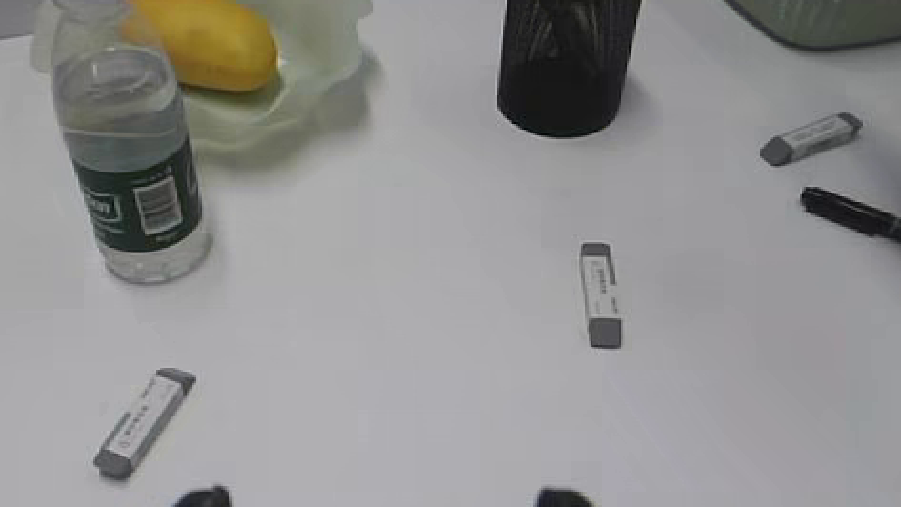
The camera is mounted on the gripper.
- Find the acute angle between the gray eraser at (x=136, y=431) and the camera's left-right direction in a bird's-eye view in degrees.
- 72 deg.
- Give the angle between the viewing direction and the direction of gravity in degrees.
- 47 deg.
